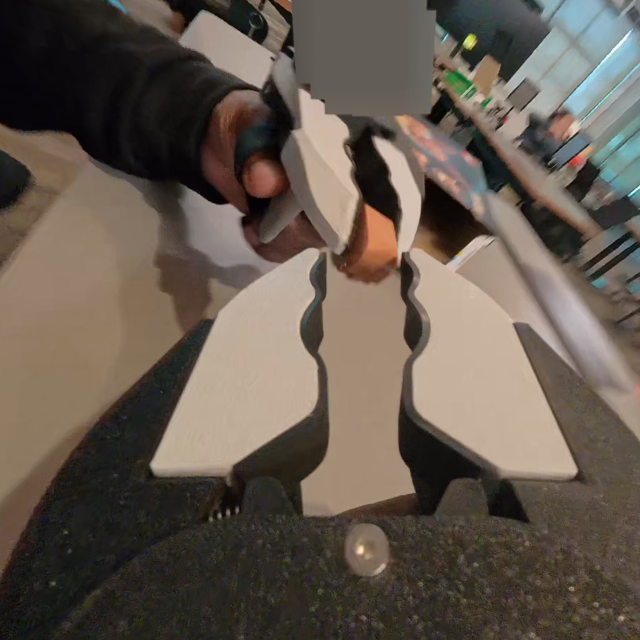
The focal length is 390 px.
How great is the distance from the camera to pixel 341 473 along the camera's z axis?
0.781 feet

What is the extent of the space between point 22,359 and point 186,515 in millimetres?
175

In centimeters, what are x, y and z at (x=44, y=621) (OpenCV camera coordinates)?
(-3.2, 3.5, 5.4)

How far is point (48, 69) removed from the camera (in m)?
0.27

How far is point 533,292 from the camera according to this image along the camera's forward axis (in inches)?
23.24

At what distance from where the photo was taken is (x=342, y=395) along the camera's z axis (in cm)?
27.3

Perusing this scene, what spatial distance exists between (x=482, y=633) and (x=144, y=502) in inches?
1.91

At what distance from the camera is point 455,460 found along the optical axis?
0.220 feet

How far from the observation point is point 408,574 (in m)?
0.05

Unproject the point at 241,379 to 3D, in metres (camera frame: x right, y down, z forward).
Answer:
(-0.015, 0.011, 0.082)

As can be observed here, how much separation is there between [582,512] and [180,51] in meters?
0.33

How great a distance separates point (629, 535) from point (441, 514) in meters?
0.03

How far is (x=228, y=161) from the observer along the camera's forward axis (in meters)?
0.24

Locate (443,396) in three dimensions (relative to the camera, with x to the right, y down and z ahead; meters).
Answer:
(0.025, 0.014, 0.075)

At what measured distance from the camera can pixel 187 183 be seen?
0.29 m

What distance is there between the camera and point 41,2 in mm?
262
